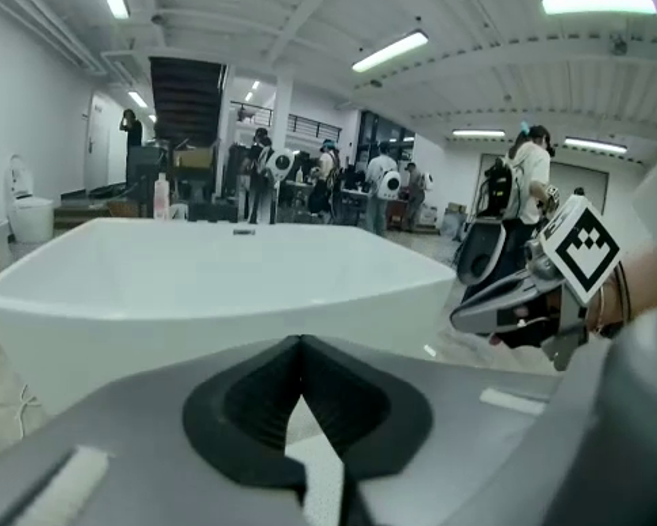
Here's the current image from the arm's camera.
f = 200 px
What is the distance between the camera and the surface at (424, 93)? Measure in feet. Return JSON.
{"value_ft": 10.3}
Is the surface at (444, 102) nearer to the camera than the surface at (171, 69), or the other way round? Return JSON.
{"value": "surface at (171, 69)"}
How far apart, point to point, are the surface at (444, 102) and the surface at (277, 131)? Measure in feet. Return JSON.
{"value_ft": 11.6}
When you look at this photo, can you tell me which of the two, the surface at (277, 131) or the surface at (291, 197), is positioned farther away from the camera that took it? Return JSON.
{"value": "surface at (291, 197)"}
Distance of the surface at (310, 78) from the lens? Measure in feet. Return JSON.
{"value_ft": 9.5}
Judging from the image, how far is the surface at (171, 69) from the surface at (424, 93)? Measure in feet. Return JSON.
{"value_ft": 15.8}
